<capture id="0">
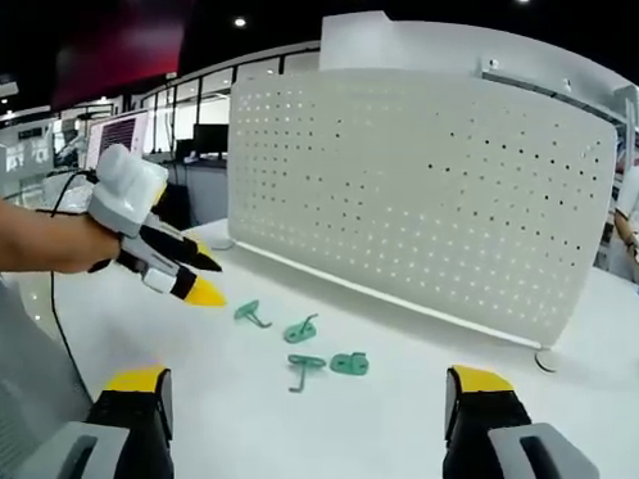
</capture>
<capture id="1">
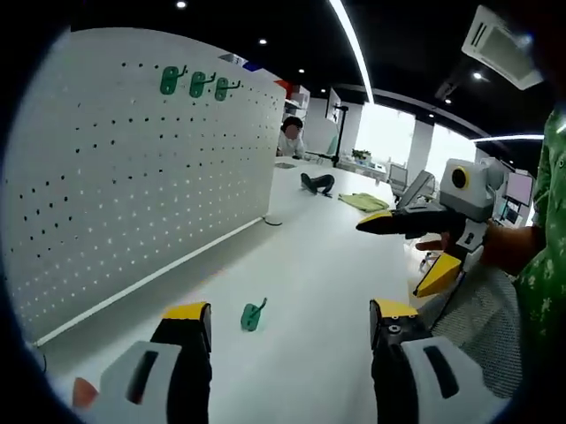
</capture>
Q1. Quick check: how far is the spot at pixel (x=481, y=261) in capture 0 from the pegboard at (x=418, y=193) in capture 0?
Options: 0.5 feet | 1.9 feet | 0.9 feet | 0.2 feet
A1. 0.5 feet

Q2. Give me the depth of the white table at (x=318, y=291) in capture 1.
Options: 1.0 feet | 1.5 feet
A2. 1.0 feet

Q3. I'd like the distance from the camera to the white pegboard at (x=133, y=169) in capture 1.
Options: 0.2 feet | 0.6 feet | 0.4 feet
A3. 0.6 feet

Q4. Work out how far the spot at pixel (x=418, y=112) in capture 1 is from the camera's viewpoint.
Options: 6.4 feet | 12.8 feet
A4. 12.8 feet

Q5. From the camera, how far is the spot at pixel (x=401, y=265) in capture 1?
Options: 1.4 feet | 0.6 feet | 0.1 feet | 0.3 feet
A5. 1.4 feet

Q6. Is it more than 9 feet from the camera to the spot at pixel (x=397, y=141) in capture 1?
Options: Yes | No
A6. Yes

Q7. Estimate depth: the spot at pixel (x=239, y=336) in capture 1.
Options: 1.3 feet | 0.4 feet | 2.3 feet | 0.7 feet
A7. 0.7 feet

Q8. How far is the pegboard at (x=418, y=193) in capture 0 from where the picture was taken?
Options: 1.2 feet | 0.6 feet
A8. 1.2 feet

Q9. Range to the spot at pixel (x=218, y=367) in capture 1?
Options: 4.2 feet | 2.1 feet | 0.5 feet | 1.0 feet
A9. 0.5 feet

